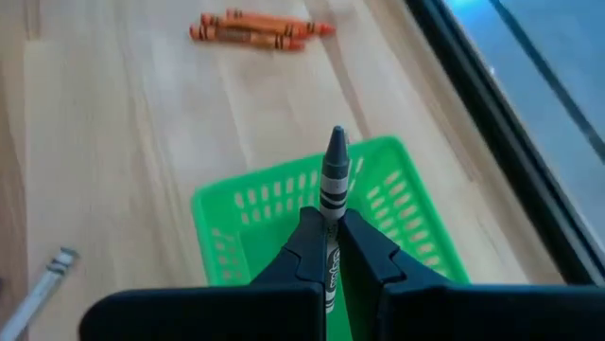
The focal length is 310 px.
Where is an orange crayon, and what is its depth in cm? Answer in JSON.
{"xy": [288, 29], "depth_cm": 25.4}
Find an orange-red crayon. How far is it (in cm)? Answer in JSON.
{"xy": [211, 33], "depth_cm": 24.5}
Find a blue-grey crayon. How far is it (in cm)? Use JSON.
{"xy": [335, 167], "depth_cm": 9.0}
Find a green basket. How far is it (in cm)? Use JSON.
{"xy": [244, 207], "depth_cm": 16.8}
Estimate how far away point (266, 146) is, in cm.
22.0
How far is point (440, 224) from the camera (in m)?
0.153
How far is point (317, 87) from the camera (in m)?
0.244
